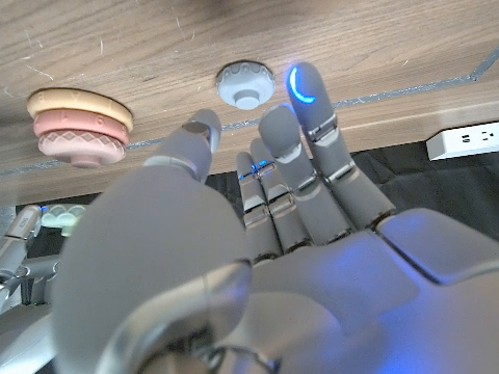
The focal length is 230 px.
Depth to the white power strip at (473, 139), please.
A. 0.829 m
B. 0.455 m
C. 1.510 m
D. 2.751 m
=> B
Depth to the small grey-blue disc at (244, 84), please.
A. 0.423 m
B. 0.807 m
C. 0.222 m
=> C
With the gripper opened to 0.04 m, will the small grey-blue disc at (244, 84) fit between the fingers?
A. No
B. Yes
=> A
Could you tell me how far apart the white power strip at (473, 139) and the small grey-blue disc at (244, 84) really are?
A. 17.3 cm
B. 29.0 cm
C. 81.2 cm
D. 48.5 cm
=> D
